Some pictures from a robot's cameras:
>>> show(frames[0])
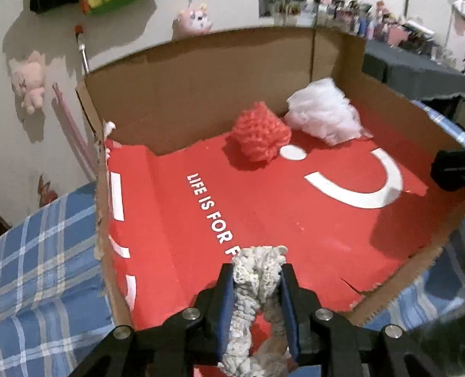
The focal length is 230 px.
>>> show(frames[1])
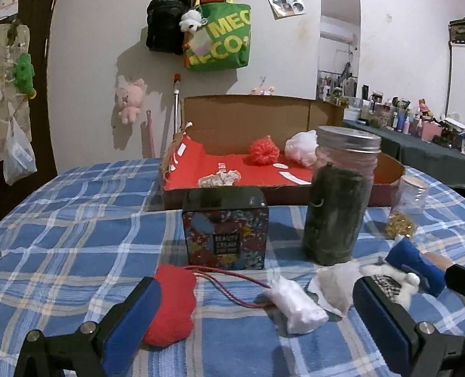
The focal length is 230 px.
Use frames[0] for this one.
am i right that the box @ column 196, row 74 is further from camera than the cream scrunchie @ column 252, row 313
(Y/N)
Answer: Y
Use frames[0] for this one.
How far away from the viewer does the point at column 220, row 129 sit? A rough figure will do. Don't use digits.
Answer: thirty centimetres
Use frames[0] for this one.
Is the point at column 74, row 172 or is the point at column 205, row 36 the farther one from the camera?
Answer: the point at column 74, row 172
